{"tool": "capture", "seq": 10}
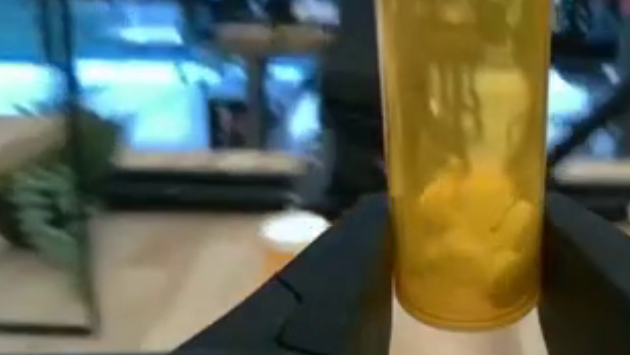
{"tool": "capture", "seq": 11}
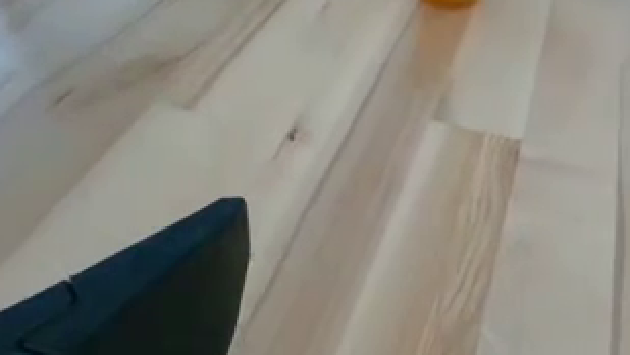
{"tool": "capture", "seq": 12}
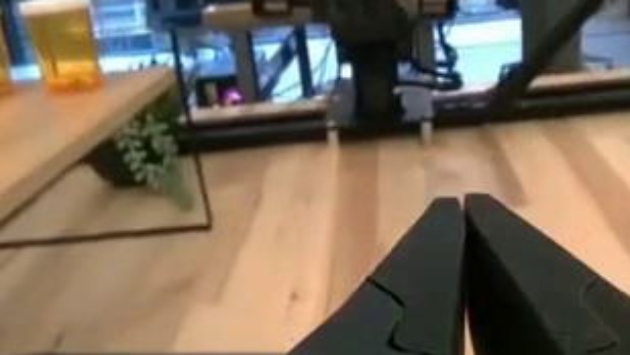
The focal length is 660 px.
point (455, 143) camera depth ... 27.9 inches
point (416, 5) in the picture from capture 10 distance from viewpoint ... 3.0 inches
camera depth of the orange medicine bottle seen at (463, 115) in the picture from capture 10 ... 3.2 inches
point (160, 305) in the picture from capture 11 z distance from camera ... 3.2 inches
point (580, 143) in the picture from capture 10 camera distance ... 22.6 inches
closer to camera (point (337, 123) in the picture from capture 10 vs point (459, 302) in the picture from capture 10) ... Point (459, 302) in the picture from capture 10
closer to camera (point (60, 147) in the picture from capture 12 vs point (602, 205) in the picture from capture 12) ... Point (60, 147) in the picture from capture 12
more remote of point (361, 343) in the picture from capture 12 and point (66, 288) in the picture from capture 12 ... Point (66, 288) in the picture from capture 12
